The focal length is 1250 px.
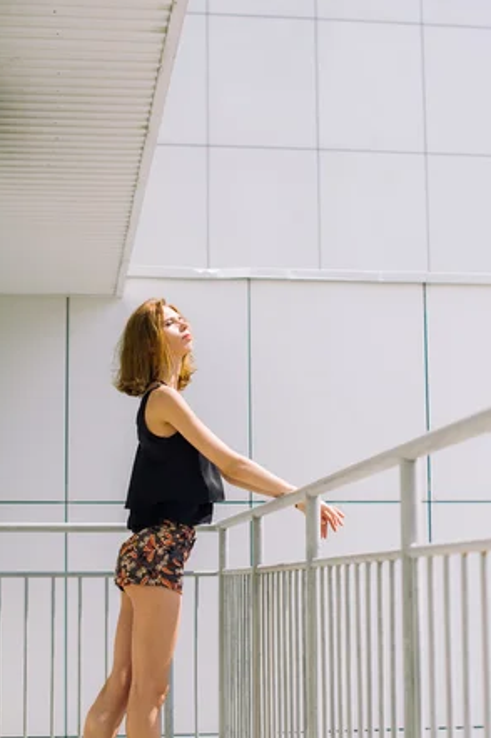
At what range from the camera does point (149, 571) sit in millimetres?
4165

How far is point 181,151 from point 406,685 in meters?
7.94

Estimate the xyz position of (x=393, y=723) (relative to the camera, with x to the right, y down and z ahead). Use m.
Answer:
(0.35, 0.83, 2.88)

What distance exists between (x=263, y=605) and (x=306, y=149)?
6.24m

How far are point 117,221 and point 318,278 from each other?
8.41 ft

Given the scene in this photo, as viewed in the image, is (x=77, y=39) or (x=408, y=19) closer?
(x=77, y=39)

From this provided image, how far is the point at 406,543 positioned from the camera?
110 inches

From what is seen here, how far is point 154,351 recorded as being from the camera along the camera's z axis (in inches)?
168

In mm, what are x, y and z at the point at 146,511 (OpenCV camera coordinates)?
(-339, 487, 4239)

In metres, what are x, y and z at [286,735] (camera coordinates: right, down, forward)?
(0.14, 1.26, 4.25)

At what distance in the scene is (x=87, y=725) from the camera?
4.30 meters

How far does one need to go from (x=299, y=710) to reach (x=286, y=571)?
48cm

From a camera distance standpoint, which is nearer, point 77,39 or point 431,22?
point 77,39

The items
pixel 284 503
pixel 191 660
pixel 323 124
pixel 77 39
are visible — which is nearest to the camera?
pixel 284 503

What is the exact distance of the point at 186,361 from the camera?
14.8 ft

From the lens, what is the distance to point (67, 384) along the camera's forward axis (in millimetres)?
8951

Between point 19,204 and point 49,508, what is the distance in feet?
9.05

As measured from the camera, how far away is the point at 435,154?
10.6m

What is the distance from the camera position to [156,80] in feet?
17.3

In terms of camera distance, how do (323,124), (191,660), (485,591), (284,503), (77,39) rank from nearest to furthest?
(485,591) → (284,503) → (77,39) → (191,660) → (323,124)

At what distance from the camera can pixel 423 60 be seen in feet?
35.4

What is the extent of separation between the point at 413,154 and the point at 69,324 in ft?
11.3

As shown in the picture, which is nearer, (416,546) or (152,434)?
(416,546)
